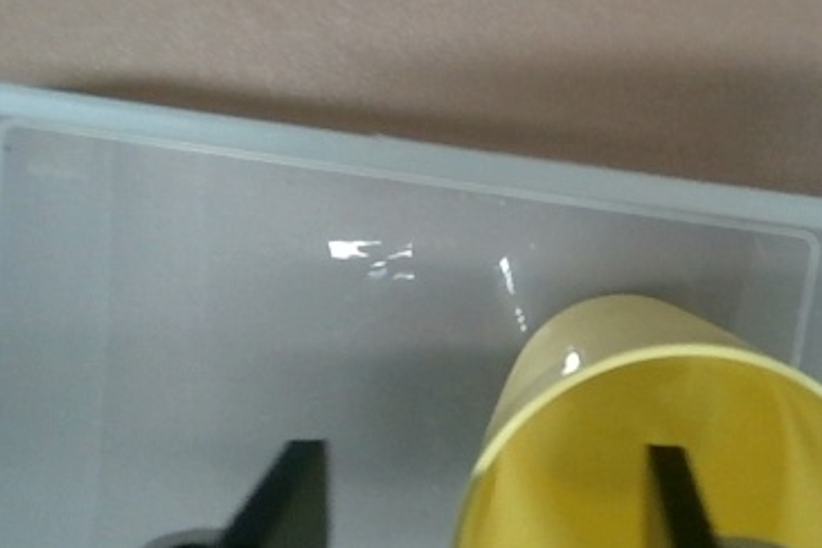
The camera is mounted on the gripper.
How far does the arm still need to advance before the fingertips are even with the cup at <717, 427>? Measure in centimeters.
In the pointing direction, the distance still to close between the jaws and the cup at <717, 427> is 4.9 cm.

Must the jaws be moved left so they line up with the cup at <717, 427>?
no

